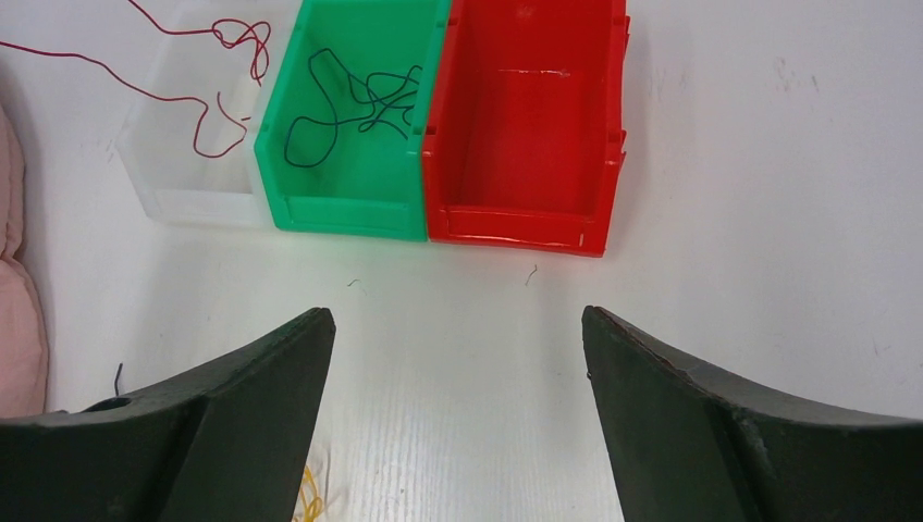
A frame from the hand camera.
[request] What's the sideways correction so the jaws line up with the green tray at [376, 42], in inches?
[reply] 2.6 to the left
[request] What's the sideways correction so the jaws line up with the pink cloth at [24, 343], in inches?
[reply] 14.2 to the left
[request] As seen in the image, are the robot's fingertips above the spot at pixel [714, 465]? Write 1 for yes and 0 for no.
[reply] 1
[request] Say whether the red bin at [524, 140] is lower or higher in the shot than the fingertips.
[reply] higher
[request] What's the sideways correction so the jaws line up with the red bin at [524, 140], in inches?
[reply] 2.1 to the right
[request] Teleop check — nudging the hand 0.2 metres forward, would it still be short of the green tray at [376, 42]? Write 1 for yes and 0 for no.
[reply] 1
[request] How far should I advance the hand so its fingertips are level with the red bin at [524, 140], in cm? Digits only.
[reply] 23.1
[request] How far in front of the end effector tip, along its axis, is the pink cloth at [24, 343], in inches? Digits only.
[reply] 4.4
